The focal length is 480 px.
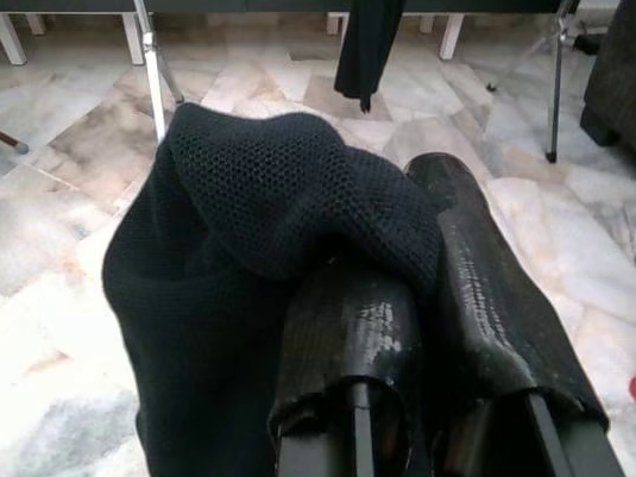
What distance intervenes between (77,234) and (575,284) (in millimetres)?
1106

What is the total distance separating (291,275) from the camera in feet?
0.229

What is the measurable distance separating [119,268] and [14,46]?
1.780 meters

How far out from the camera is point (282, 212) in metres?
0.066

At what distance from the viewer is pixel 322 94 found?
152.4 cm

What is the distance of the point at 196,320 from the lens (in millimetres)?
92

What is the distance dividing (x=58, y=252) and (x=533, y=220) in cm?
109.7

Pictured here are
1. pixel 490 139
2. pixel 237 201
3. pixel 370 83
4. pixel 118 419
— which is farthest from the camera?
pixel 490 139

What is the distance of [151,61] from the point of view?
1087 mm

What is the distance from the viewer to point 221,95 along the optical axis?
150.4cm

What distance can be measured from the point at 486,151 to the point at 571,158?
24.6cm

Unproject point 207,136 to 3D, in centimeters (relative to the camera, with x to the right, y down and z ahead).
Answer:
(-1.7, -1.5, 7.2)

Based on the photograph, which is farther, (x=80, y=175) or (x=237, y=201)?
(x=80, y=175)

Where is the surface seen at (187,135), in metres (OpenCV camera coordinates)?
(-0.020, -0.016, 0.073)

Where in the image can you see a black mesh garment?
(250,282)

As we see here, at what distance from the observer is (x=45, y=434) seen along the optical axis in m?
0.789

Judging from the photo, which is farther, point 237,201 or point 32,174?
point 32,174

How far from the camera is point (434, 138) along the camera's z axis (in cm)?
138.3
